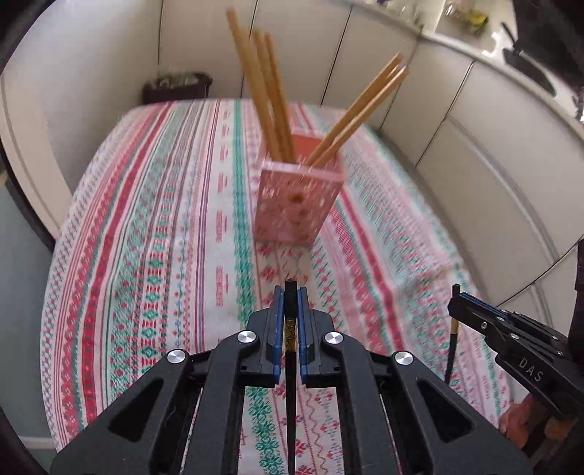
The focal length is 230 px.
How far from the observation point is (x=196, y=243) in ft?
0.712

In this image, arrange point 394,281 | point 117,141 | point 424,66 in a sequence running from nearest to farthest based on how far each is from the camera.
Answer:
point 394,281 → point 117,141 → point 424,66

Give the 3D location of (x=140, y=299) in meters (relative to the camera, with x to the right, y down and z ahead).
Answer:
(-0.140, 0.056, 0.169)

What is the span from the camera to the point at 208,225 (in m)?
0.232

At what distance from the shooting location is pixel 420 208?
342 millimetres

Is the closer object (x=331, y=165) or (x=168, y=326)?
(x=168, y=326)

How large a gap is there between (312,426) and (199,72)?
3.560ft

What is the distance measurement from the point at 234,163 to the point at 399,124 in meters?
1.055

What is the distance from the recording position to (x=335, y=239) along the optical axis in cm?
26.0

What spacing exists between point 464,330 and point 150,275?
1.225ft

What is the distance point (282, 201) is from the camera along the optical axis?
19.5 cm

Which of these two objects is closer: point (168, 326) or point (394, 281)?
point (168, 326)

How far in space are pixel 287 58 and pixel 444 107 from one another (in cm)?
71.1

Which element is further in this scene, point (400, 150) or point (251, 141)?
point (400, 150)

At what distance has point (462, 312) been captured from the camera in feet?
0.418

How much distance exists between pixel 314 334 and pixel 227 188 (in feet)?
0.767

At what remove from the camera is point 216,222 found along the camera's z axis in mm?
237

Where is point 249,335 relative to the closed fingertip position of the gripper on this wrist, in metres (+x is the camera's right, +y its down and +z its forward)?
(-0.015, 0.000, -0.056)

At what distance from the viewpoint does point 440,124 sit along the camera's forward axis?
28.37 inches

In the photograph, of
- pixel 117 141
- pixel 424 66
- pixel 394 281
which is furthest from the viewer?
pixel 424 66

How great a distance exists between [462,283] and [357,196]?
8.29 inches

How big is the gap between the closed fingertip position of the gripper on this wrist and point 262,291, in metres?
0.079

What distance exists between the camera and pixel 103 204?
21.1cm

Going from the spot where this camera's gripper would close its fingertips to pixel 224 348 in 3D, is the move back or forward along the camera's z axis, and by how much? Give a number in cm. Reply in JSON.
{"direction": "back", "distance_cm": 6.3}

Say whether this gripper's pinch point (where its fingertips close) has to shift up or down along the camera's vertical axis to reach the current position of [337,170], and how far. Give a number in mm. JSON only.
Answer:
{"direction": "up", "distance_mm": 94}

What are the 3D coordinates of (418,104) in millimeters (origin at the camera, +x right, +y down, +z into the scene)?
(606, -645, 811)

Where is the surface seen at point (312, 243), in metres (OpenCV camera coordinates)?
(0.023, 0.004, 0.246)
